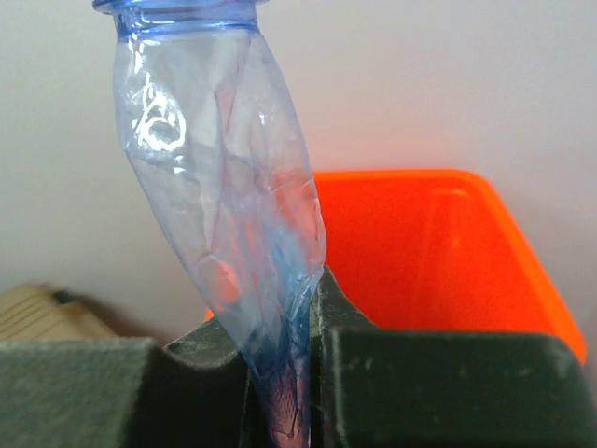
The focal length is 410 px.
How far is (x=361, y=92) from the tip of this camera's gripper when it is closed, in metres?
0.378

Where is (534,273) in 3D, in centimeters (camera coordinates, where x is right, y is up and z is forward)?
(21.4, -4.4, 35.7)

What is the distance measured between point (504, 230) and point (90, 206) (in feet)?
1.778

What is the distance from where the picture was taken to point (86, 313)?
2.033 feet

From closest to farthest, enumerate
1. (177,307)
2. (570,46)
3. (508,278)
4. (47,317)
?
(508,278) < (570,46) < (47,317) < (177,307)

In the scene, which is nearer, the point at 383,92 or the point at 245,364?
the point at 245,364

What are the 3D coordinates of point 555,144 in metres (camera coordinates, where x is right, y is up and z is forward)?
(0.327, 0.101, 0.497)

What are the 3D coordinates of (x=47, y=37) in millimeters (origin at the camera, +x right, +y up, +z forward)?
(-283, 210, 463)

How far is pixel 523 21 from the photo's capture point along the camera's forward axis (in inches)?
16.50

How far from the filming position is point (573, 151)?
0.502 metres

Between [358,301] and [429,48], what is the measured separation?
371 mm

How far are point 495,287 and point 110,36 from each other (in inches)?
19.86

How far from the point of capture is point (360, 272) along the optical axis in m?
0.595

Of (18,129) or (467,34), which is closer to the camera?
(467,34)

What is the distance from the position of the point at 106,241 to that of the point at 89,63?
0.868 feet

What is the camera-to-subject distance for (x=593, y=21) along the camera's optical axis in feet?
1.356

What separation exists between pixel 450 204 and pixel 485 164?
0.242 ft

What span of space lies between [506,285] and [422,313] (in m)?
0.249

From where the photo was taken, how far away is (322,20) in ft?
1.426

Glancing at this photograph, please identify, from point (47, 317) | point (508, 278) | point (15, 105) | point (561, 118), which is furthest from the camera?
point (47, 317)

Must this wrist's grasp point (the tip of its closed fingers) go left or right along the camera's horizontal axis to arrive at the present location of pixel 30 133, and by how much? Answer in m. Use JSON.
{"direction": "left", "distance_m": 0.345}

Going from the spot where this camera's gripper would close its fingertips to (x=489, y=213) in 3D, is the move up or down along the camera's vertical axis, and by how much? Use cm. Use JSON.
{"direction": "up", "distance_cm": 3.0}

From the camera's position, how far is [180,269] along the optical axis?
0.652 metres

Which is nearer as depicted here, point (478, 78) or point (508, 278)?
point (508, 278)

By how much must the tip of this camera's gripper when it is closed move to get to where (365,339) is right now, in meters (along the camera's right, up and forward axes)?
(0.005, 0.008, -0.114)

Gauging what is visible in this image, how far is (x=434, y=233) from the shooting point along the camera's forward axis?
545mm

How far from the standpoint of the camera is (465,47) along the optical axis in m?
0.439
